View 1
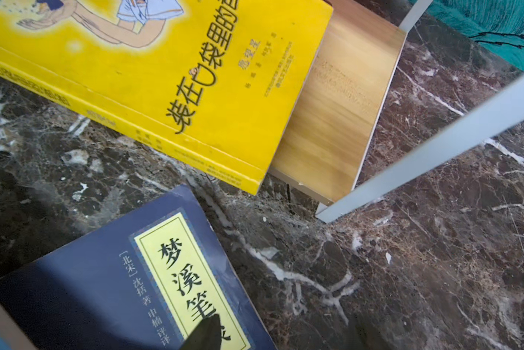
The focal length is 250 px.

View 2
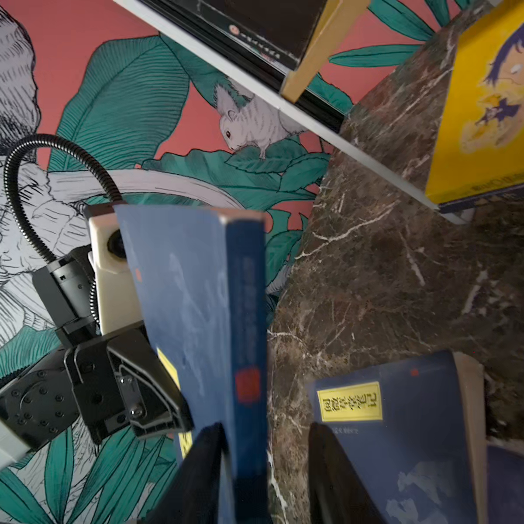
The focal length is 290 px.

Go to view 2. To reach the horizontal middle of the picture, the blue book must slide left.
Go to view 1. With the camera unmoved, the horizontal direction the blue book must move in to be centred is right.
